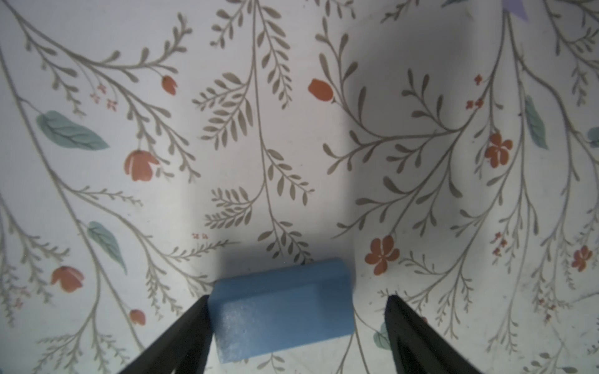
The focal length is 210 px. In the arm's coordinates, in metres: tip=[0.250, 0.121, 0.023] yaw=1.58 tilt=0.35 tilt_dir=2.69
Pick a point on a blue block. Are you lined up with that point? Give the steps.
Blue block: pixel (281, 310)
Spot straight below the gripper: (299, 305)
Error right in the picture ~ -0.008 m
Error up in the picture ~ 0.002 m
Picture right, in the arm's axes = (cos(yaw), sin(yaw)) = (cos(1.58), sin(1.58)) = (-0.009, 1.000)
Picture up, in the arm's axes = (-sin(yaw), cos(yaw)) = (-1.000, -0.009)
Move = error right * picture right + error up * picture up = -0.008 * (-0.009, 1.000) + 0.002 * (-1.000, -0.009) = (-0.002, -0.008) m
New position = tip + move = (0.250, 0.121) + (-0.002, -0.008) = (0.248, 0.113) m
Length of the move = sqrt((-0.002)**2 + (-0.008)**2) = 0.008 m
Lined up (within 0.02 m)? 0.008 < 0.02, so yes
